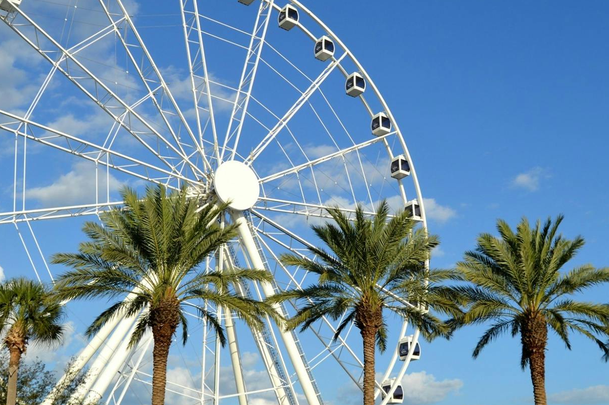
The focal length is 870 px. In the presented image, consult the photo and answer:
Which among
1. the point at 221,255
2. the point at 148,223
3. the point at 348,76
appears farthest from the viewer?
the point at 348,76

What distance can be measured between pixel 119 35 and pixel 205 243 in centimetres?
1179

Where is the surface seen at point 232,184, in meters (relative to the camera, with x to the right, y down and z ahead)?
(-2.92, -0.75, 35.76)

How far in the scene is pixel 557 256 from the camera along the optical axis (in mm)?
29009

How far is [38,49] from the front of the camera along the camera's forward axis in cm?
3196

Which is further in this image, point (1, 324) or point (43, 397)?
point (43, 397)

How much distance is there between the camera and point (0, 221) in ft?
98.1

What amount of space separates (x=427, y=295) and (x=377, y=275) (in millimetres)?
2086

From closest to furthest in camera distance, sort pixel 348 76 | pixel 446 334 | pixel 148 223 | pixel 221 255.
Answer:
1. pixel 148 223
2. pixel 446 334
3. pixel 221 255
4. pixel 348 76

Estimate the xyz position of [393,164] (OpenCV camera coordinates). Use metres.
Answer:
(4.28, -1.83, 41.78)

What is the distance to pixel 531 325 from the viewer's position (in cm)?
2895

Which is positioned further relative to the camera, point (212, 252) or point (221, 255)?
point (221, 255)

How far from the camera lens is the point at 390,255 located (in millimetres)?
27380

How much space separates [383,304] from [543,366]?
601cm

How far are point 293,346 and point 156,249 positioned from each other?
11270 mm

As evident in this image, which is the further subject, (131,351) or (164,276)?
(131,351)

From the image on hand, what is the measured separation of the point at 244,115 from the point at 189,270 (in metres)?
12.9

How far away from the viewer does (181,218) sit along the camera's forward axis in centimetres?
2525

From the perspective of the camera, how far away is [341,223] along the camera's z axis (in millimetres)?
27368

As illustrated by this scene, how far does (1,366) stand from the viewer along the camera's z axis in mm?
32686

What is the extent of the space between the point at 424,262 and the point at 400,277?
3.99 feet

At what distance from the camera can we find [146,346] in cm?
3137

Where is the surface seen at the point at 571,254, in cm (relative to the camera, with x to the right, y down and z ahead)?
(909, 176, 2933)
